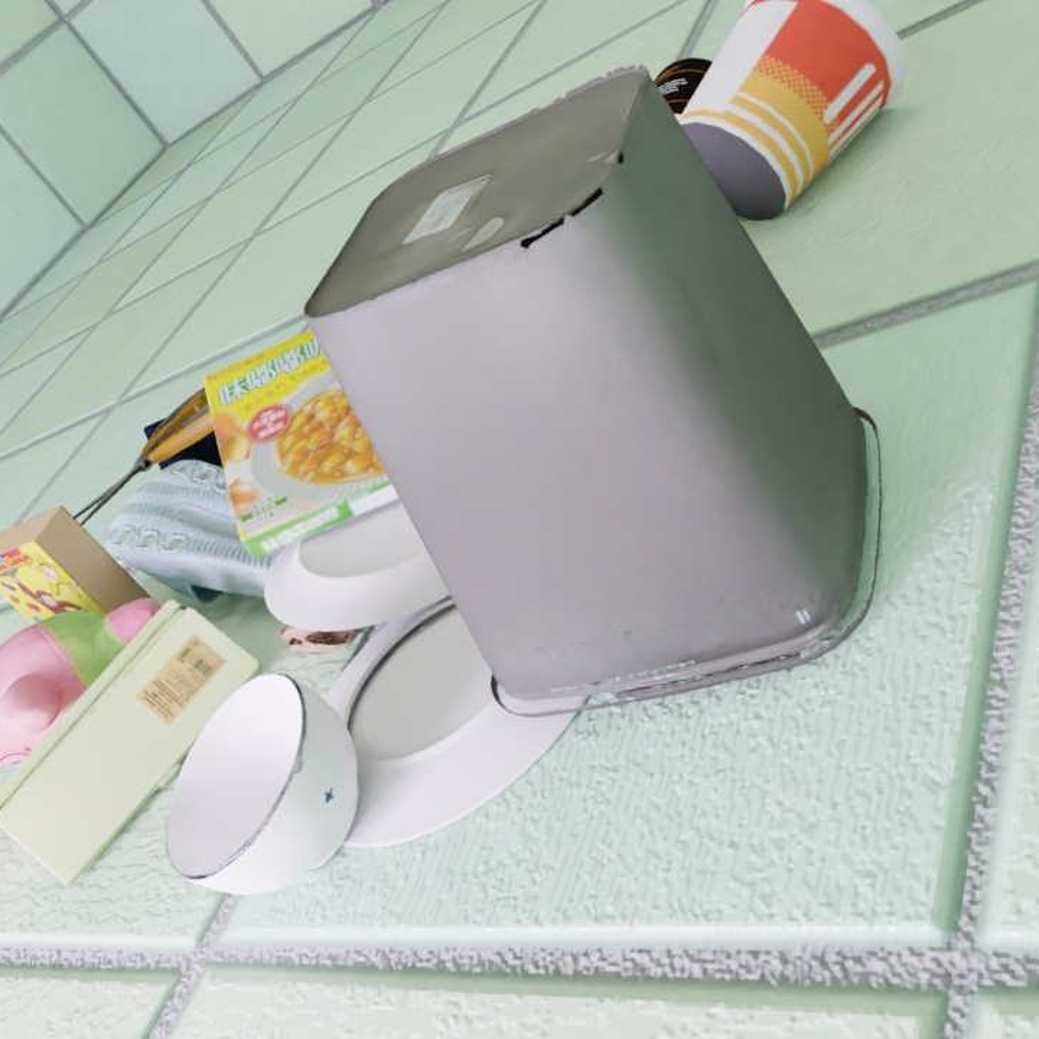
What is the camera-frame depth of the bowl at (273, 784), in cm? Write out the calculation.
Opposite edges: (263, 673), (263, 894)
Physical size across the line of sight ~ 11.4 cm
Size in the image = 894 - 673 = 221 px
Focal length ~ 1320 px
Depth = focal length * physical size / size in the image = 1320 * 11.4 / 221 = 68.1 cm
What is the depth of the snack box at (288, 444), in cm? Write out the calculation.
Opposite edges: (246, 357), (323, 530)
Physical size across the line of sight ~ 13.0 cm
Size in the image = sqrt((323 - 246)**2 + (530 - 357)**2) = 189 px
Depth = focal length * physical size / size in the image = 1320 * 13.0 / 189 = 90.8 cm
